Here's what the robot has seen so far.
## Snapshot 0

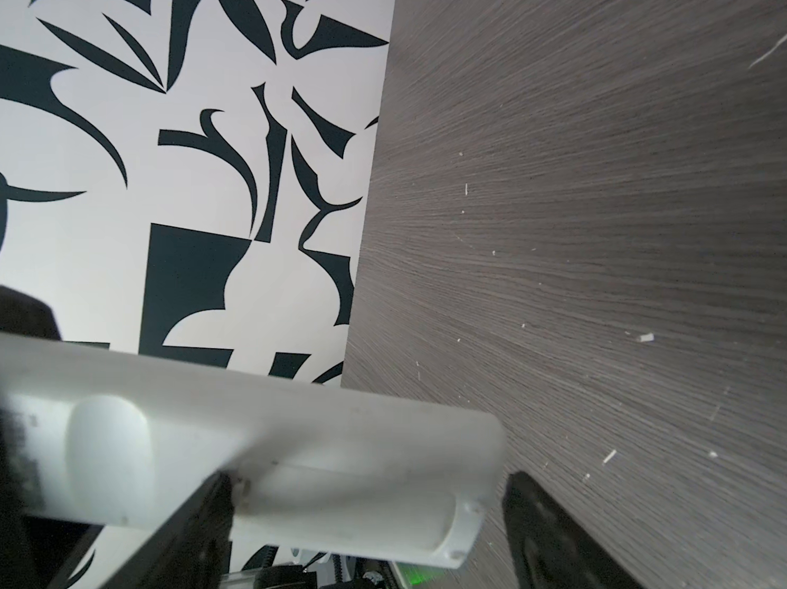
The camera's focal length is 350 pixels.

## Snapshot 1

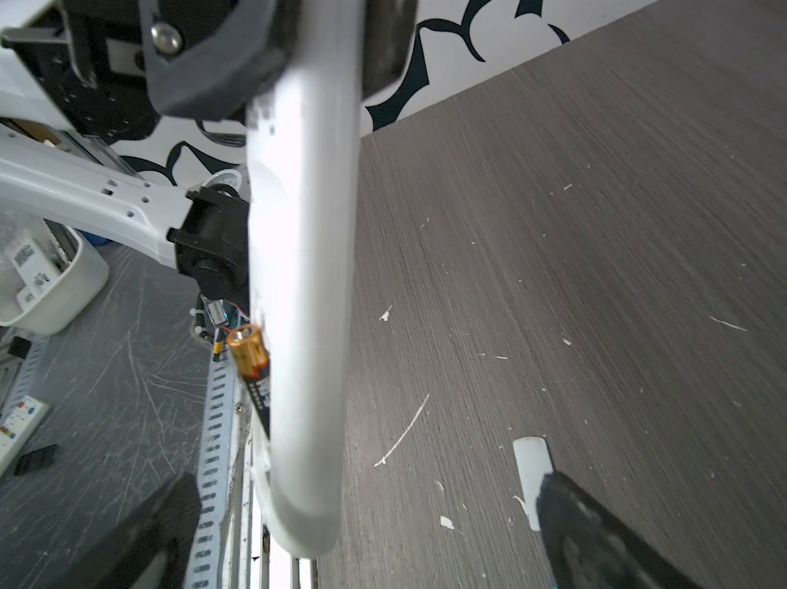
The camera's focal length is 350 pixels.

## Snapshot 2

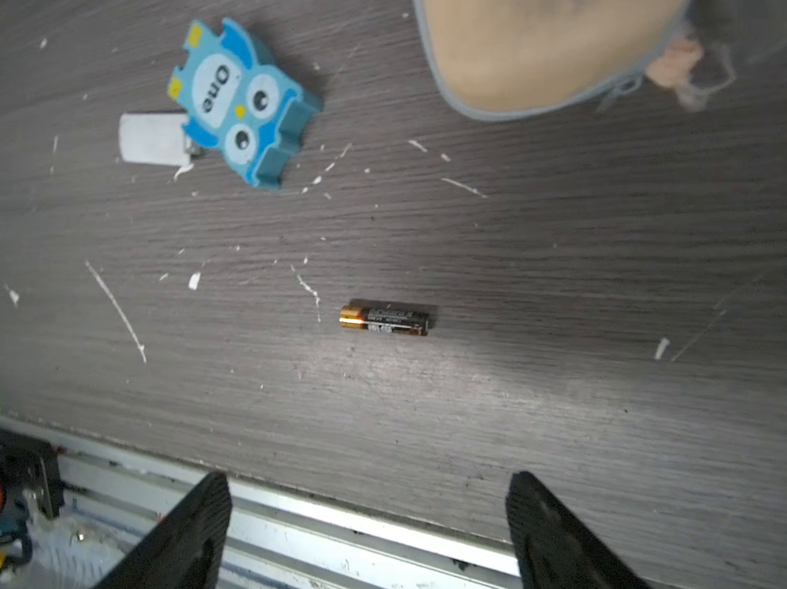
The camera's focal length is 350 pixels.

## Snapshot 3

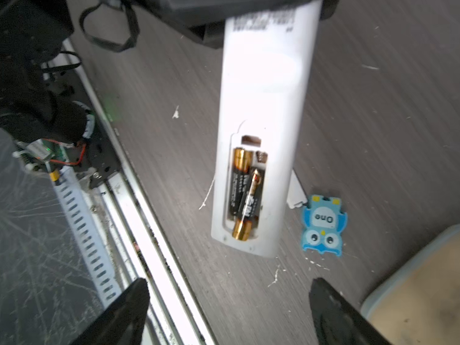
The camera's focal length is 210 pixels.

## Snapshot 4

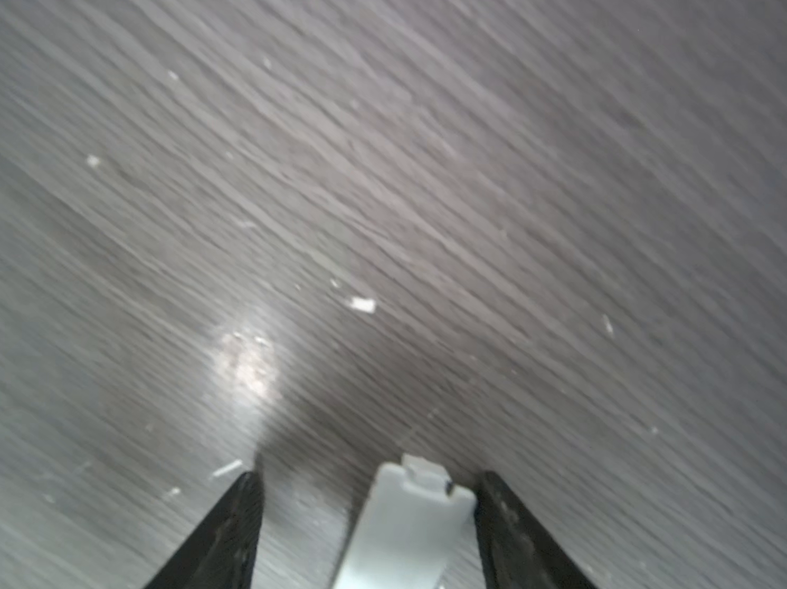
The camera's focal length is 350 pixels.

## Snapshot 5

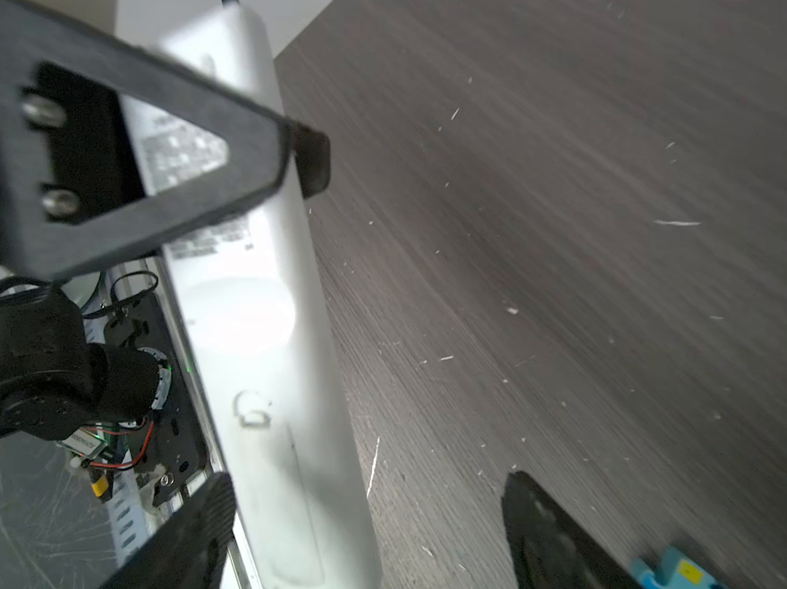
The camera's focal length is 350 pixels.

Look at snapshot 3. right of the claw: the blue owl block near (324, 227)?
Yep.
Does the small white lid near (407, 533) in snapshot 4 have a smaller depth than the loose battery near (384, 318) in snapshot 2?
Yep.
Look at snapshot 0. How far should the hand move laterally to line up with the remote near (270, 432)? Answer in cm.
Left 2.4 cm.
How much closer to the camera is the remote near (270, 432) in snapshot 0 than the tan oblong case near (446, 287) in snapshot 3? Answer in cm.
12.8 cm.
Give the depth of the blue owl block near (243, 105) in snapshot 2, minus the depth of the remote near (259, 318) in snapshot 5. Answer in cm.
5.9 cm.
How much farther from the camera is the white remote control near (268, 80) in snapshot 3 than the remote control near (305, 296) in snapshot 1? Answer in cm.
2.3 cm.
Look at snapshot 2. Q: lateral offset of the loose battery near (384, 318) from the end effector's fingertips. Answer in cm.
Right 0.8 cm.
